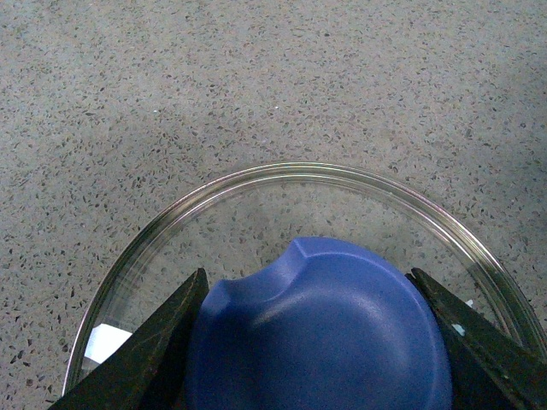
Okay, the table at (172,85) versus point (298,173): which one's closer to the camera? point (298,173)
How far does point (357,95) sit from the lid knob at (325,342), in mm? 149mm
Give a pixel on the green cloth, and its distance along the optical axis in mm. no green cloth in this image
